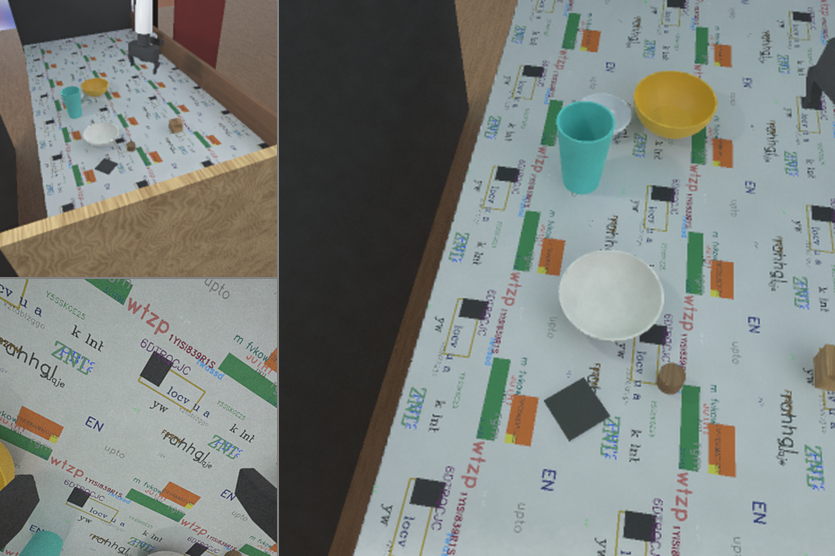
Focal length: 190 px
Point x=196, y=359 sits 21 cm from the camera.
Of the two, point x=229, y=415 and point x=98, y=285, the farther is point x=229, y=415.
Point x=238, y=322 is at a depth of 19 cm.
